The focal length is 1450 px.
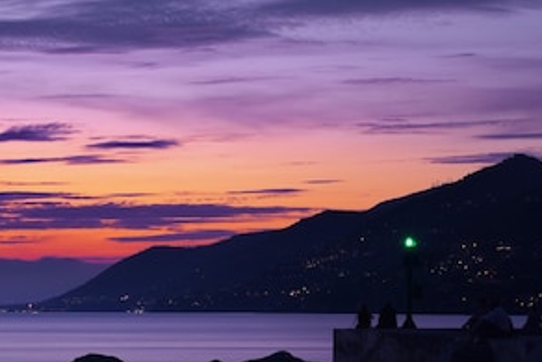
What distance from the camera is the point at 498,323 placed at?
20.4m

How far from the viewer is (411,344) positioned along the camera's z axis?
24791 millimetres

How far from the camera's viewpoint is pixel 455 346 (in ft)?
62.8

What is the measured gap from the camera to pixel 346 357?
30.5m

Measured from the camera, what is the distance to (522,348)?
16.9m
